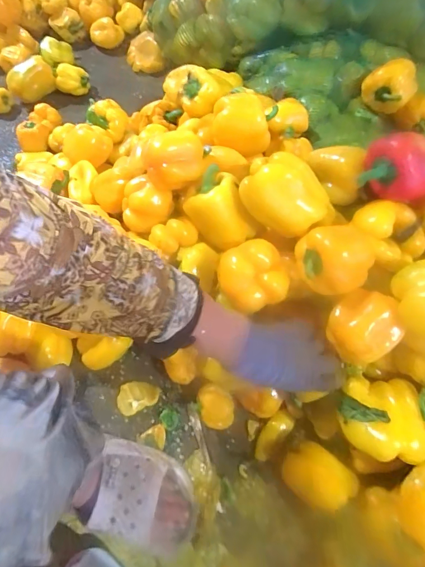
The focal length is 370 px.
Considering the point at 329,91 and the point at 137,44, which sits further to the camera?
the point at 137,44

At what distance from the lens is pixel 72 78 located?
84.3cm

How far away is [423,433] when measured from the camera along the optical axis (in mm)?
433

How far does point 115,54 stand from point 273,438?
1038 mm

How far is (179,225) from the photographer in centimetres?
49.2

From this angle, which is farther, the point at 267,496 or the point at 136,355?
the point at 136,355

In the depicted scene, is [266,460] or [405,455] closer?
[405,455]

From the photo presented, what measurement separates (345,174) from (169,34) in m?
0.632

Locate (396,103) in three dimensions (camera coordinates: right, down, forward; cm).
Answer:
(30.3, -29.9, 57.4)

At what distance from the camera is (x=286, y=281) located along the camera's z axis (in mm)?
437

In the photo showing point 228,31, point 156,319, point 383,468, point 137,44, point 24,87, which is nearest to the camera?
point 156,319

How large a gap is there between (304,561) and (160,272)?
0.395 m

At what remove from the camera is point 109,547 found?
0.494 m

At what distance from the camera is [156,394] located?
1.817 feet

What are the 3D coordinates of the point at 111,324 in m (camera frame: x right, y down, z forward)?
(-0.089, 0.033, 0.325)

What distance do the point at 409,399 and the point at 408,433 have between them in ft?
0.113

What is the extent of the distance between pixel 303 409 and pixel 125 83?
84.6 cm

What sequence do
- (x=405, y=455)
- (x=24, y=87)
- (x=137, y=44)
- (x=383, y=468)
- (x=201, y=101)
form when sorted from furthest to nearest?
(x=137, y=44)
(x=24, y=87)
(x=201, y=101)
(x=383, y=468)
(x=405, y=455)

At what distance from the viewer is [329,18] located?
625mm

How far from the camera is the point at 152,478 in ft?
1.621

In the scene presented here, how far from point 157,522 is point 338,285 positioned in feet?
1.159

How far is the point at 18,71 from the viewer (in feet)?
2.777

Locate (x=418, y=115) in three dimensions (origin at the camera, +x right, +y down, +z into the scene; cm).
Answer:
(33.5, -27.6, 57.2)
